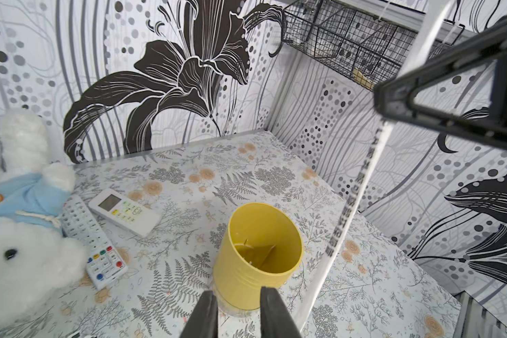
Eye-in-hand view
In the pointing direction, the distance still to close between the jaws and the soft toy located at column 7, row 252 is 14.5 cm.
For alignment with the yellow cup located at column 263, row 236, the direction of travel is right.
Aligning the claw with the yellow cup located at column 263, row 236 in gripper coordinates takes 4.8 cm to the right and 20.1 cm down.
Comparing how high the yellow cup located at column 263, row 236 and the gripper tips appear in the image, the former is higher.
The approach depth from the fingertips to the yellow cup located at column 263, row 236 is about 25.3 cm.
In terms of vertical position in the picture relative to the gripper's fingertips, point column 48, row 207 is further up.
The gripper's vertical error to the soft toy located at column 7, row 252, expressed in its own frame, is 12.5 cm down.
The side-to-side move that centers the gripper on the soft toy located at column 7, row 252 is 27.8 cm to the left.
